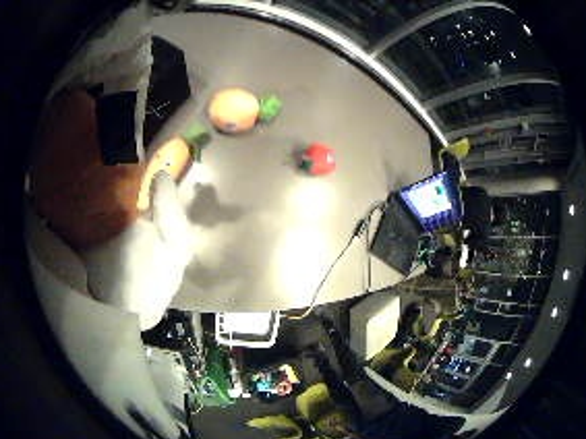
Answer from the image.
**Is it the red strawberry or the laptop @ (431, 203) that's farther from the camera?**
The laptop.

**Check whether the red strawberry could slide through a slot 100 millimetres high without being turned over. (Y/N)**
Y

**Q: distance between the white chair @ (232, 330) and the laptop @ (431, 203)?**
I get 1296 millimetres.

